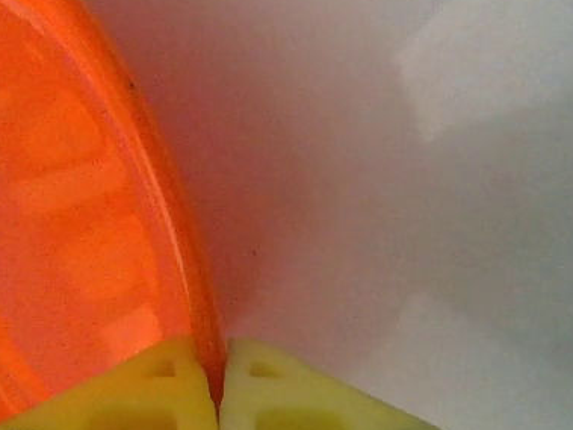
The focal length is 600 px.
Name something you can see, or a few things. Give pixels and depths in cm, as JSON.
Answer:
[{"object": "orange plate", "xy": [0, 174], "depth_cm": 14.6}]

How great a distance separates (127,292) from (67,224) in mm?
23

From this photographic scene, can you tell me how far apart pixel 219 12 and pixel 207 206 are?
0.136 ft

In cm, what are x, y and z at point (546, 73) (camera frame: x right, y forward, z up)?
(3.6, 8.6, 2.0)

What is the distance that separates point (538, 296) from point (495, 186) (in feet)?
0.059

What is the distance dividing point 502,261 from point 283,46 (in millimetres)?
51

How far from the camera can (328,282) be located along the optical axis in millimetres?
118

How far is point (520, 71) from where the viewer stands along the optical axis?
0.087 metres

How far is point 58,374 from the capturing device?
0.155 meters

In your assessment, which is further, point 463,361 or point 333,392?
point 463,361

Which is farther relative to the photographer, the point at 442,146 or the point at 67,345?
the point at 67,345

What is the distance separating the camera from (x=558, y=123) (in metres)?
0.087

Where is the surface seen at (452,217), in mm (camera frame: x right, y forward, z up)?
(26, 100, 0)

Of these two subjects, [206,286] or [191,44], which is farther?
[191,44]

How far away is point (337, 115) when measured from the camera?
10.5cm

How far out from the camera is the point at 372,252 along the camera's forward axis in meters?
0.111

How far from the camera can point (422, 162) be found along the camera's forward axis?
100mm

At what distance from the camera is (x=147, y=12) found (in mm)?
120
